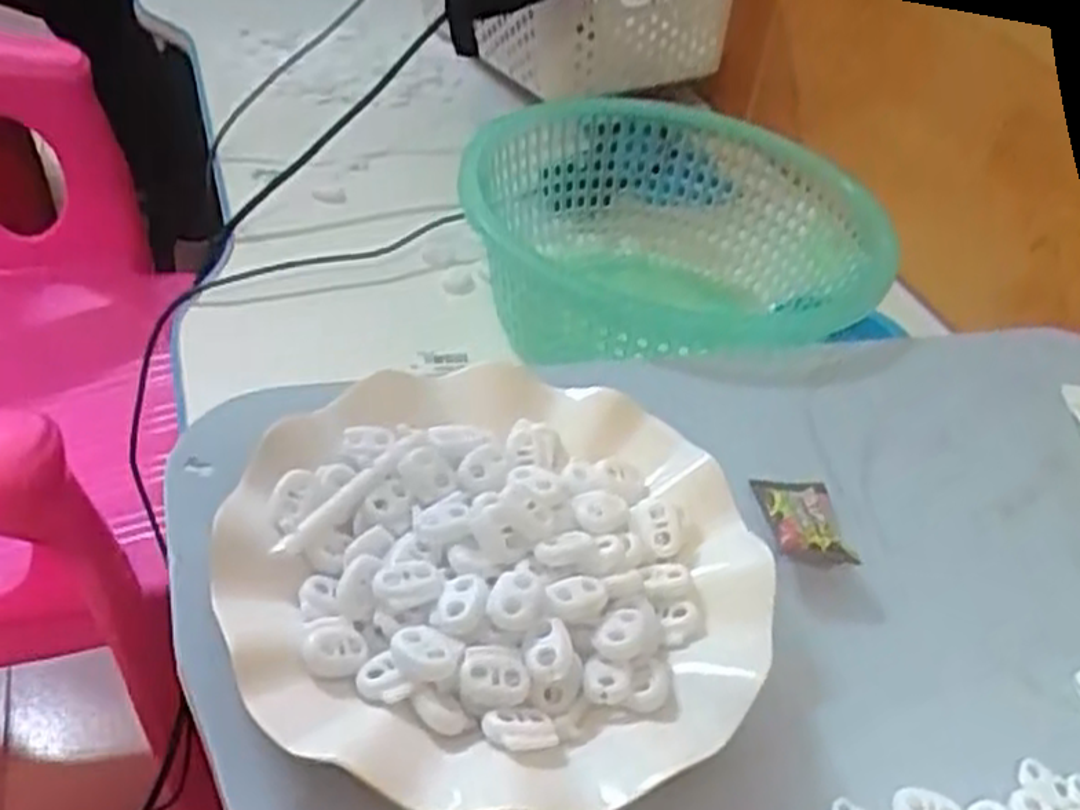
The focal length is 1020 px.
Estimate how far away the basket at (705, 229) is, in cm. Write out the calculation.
Edges: (478, 235), (883, 207)
Physical span ≈ 23.1 cm
Span in the image = √((883 − 478)² + (235 − 207)²) = 406 px
Distance = focal length × physical span / span in the image = 1020 × 23.1 / 406 = 58.0 cm
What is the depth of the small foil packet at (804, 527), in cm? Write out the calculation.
Edges: (750, 480), (860, 563)
Physical span ≈ 5.4 cm
Span in the image = √((860 − 750)² + (563 − 480)²) = 138 px
Distance = focal length × physical span / span in the image = 1020 × 5.4 / 138 = 39.9 cm
